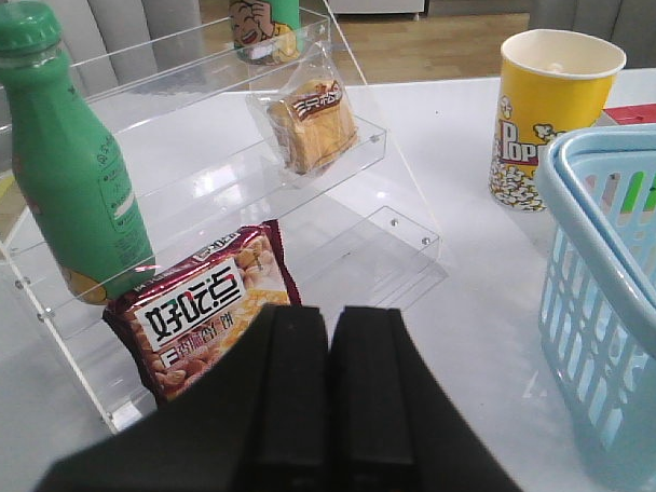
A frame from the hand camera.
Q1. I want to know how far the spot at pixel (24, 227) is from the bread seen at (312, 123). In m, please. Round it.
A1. 0.38m

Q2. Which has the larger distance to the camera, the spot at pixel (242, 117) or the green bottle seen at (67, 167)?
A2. The spot at pixel (242, 117)

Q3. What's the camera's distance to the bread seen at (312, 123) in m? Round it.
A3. 0.48m

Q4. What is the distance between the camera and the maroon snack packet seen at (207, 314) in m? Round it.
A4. 0.39m

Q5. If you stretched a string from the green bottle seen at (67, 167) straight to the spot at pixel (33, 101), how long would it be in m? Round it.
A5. 0.04m

